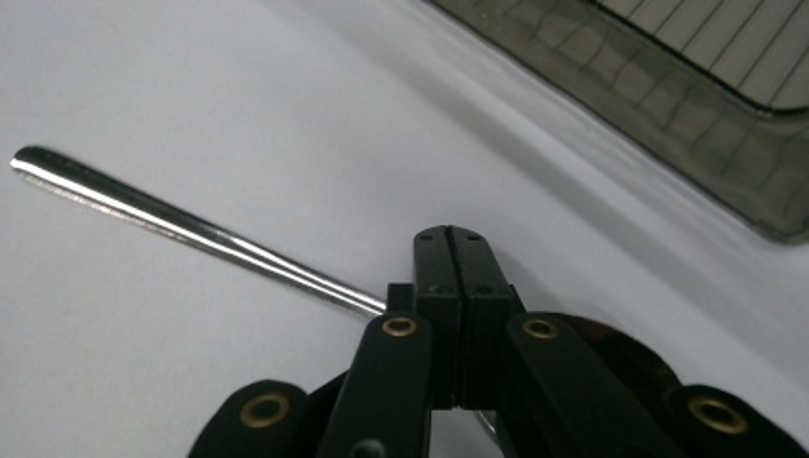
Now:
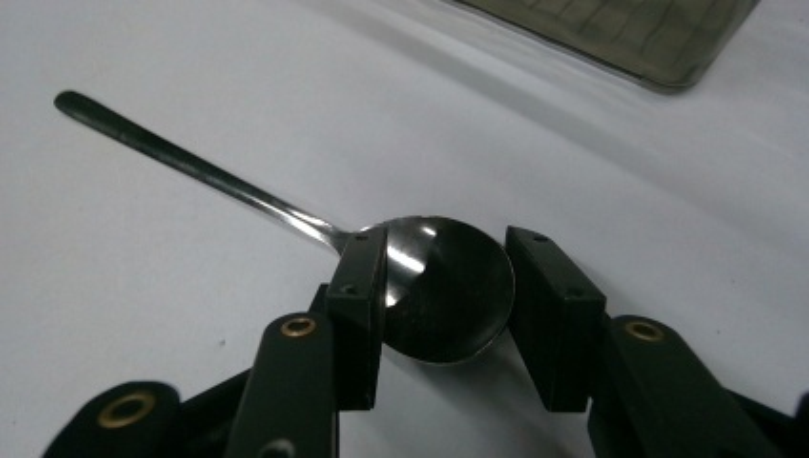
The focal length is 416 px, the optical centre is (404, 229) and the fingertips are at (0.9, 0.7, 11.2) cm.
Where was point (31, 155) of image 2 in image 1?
out of view
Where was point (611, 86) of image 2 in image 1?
[721, 225]
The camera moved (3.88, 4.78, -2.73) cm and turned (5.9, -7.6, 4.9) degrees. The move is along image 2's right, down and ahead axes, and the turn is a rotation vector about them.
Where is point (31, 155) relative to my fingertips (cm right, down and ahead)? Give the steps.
In image 1: out of view, so can't triangulate
Depth ≈ 15.1 cm
Right of the camera ≈ -13.7 cm
Down from the camera ≈ -2.7 cm
Offset = (right, down, depth) − fingertips = (-13.7, -2.7, 15.1) − (0.9, 0.7, 11.2) = (-14.6, -3.4, 3.9) cm
Between the fingers? no
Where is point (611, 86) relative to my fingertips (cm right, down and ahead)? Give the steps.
In image 1: (721, 225)
Lens distortion: small
With the camera's turn undone = (721, 225) rotated by (-5.9, 7.6, -4.9) degrees = (819, 237)
Disparity in x = 819 − 611 = 208 px
Pixels from centre = 819 − 404 = 415 px
Depth = (focal length × move right − pixels from centre × move ahead) / disparity = (416 × 3.88 − 415 × (-2.73)) / 208 = (1614.08 − (-1132.95)) / 208 = 2747.03 / 208 = 13.2 cm
Right of the camera = (x − centre x) × depth / focal length = (611 − 404) × 13.2 / 416 = 6.6 cm
Down from the camera = (y − centre y) × depth / focal length = (86 − 229) × 13.2 / 416 = -4.5 cm
Offset = (right, down, depth) − fingertips = (6.6, -4.5, 13.2) − (0.9, 0.7, 11.2) = (5.7, -5.2, 2.0) cm
Between the fingers? no
